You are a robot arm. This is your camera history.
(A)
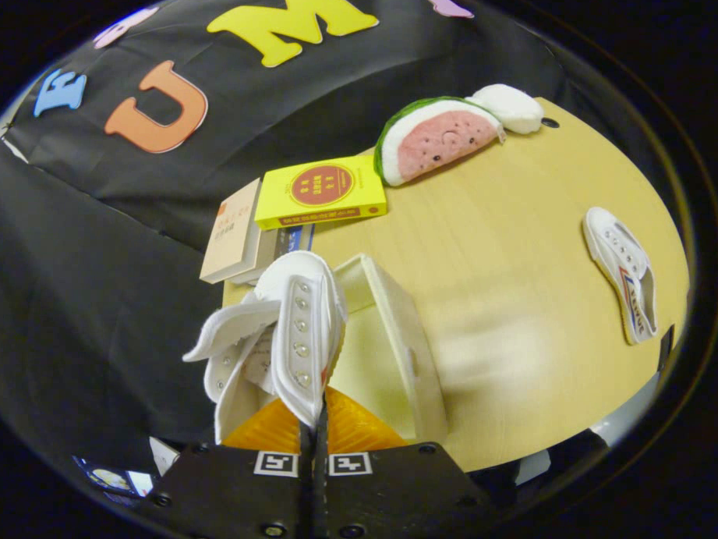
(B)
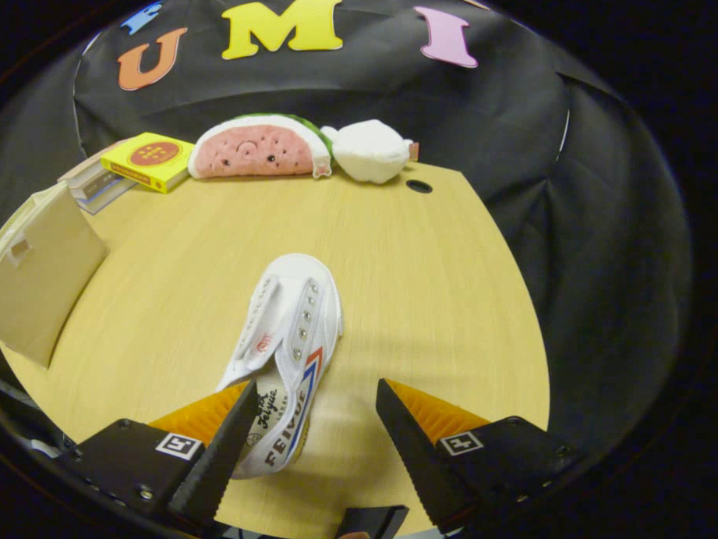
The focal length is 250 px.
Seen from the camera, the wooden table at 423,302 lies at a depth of 29.0 centimetres.
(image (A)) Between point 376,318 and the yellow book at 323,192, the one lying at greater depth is the yellow book at 323,192.
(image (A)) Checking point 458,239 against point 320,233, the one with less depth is point 458,239.
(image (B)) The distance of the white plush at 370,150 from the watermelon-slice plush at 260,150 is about 20.0 centimetres.
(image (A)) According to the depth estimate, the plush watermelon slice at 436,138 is 39.3 centimetres from the camera.
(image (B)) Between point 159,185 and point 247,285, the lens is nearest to point 247,285.
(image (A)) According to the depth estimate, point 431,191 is 46.1 centimetres from the camera.
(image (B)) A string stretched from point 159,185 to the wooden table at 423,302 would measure 55.6 centimetres.
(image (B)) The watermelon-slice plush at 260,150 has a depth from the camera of 38.8 centimetres.
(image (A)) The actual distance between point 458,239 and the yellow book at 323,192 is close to 27.8 centimetres.
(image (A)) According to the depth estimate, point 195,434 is 62.6 centimetres from the camera.
